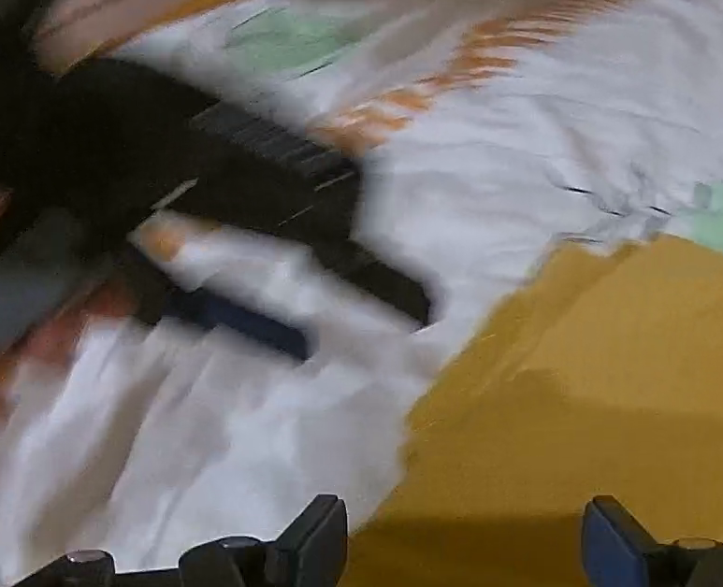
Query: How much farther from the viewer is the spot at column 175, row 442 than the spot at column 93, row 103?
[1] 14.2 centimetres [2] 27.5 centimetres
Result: 1
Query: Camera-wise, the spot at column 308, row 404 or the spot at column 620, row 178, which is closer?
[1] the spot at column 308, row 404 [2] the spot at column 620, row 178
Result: 1
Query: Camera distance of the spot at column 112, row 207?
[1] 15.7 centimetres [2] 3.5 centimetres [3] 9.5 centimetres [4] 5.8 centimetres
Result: 1
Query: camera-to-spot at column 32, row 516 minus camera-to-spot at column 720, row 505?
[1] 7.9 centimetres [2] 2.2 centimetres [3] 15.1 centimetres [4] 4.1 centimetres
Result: 1
